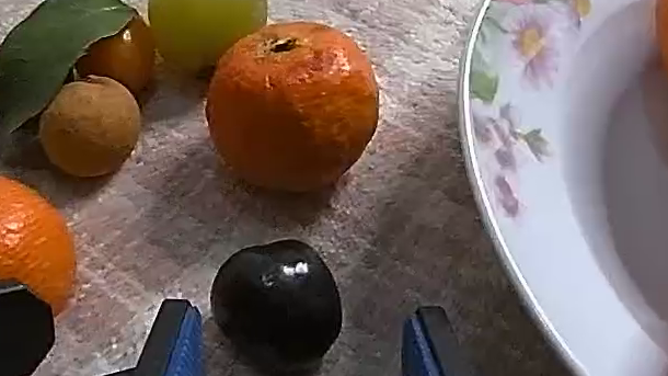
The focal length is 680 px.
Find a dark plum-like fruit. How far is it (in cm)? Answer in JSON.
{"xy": [275, 298], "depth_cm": 12.2}
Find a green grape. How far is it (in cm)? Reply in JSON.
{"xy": [202, 1], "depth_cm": 17.4}
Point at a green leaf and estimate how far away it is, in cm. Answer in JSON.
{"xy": [25, 70], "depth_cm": 16.2}
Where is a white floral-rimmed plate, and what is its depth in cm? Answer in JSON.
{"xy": [603, 194], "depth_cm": 14.2}
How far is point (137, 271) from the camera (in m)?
0.148
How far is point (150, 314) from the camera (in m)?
0.140
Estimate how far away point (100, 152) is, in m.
0.159
